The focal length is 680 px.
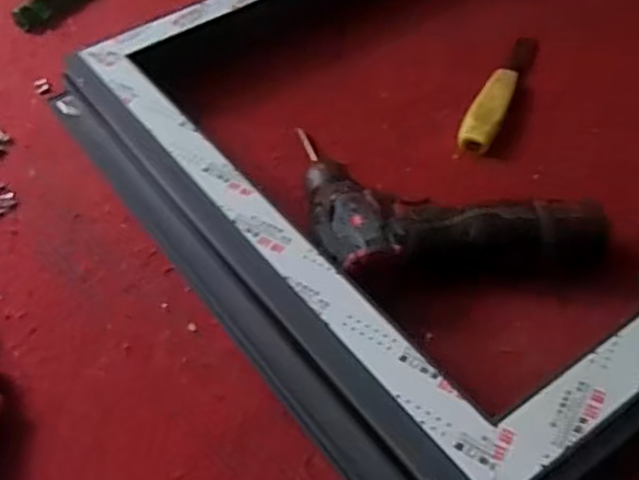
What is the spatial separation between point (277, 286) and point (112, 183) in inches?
8.61

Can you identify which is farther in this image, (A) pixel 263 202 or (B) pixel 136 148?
(B) pixel 136 148

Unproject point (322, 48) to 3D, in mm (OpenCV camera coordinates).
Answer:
(0, -191, 695)

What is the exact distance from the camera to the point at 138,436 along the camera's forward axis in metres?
0.44

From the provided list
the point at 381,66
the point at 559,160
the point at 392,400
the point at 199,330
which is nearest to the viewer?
the point at 392,400

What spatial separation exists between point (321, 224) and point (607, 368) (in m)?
0.21

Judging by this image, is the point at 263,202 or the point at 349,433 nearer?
the point at 349,433

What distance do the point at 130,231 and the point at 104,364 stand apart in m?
0.13

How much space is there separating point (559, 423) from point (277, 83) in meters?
0.41

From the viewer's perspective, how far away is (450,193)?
58.8cm

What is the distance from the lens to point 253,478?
1.390 ft

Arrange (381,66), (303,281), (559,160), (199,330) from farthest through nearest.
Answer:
(381,66) → (559,160) → (199,330) → (303,281)

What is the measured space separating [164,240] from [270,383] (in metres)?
0.16

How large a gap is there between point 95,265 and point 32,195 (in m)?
0.11

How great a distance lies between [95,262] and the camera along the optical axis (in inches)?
21.26

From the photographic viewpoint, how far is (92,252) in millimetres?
546

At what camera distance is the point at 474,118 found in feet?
2.07

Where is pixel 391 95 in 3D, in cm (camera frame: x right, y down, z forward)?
(6.7, -13.9, 67.7)

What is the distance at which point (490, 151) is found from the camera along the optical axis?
624 mm

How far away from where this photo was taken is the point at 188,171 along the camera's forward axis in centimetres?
51.8

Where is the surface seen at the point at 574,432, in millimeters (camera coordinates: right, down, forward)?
(137, 105, 386)

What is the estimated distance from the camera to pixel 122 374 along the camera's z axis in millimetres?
470

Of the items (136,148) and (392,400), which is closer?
(392,400)
